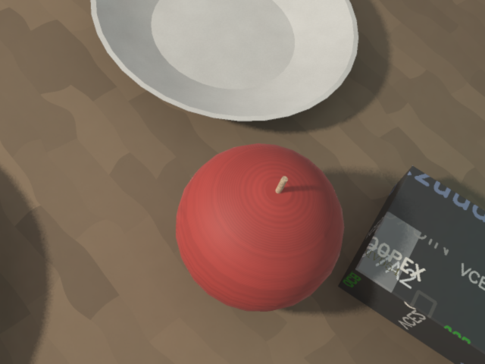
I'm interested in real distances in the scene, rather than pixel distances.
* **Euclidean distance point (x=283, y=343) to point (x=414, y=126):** 16.7 centimetres.
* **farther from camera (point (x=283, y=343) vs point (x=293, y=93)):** Point (x=293, y=93).
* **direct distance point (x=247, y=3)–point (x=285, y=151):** 16.4 centimetres.
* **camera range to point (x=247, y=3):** 38.7 centimetres.
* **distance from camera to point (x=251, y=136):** 34.1 centimetres.
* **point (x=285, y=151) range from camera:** 26.1 centimetres.
